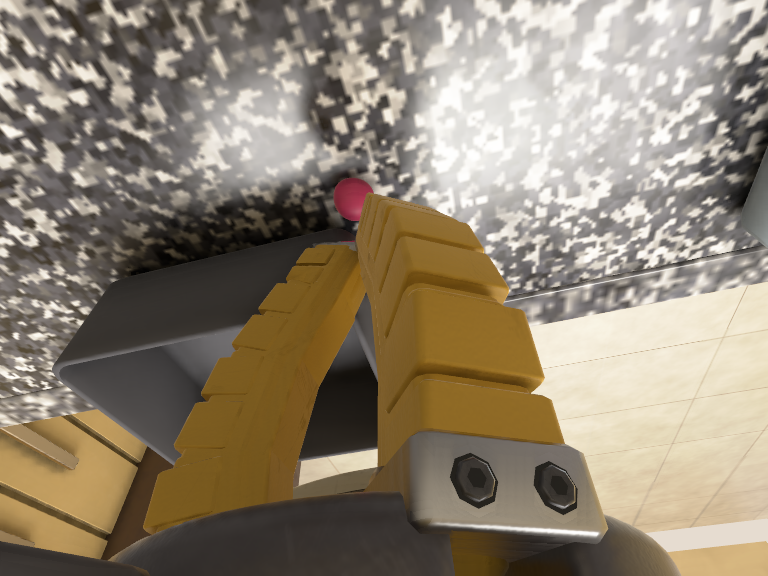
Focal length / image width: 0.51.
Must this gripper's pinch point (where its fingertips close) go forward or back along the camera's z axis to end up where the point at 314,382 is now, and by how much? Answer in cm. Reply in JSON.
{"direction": "back", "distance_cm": 3.1}

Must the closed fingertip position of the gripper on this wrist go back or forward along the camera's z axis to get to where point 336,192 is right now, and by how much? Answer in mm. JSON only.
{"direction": "forward", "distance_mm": 31}

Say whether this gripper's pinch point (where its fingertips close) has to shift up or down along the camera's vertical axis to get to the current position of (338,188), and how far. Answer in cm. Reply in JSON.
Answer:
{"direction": "up", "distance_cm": 3.0}

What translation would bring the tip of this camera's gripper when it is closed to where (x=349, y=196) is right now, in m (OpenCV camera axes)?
(-0.011, -0.026, 0.027)

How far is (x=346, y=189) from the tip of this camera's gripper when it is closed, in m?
0.042

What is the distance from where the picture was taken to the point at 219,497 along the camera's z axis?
80mm

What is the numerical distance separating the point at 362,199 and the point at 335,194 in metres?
0.012

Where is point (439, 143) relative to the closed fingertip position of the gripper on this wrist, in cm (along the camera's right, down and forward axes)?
(2.7, -4.8, 2.8)

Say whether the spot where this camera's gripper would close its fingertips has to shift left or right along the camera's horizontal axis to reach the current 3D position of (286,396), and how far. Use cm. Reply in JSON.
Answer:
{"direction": "left", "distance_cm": 1.9}

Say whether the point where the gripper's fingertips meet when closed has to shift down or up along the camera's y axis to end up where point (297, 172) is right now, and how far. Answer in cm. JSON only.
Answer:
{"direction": "up", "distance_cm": 3.8}

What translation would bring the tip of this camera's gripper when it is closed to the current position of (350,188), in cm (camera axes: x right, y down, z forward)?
(-1.0, -3.0, 2.8)

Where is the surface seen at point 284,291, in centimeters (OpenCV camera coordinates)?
(-3.0, 0.1, 12.3)

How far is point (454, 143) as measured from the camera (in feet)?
0.556

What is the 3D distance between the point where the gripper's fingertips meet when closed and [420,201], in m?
0.058

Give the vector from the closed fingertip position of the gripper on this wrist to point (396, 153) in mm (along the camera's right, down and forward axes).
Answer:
(9, -45, 30)

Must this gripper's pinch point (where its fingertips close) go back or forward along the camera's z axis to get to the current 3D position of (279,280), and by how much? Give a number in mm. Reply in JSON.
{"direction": "forward", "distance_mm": 24}

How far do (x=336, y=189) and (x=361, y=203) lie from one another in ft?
0.042

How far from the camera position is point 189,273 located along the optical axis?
186 millimetres

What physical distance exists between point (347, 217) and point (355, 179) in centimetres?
1.6

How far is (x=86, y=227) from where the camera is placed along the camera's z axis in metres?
0.189
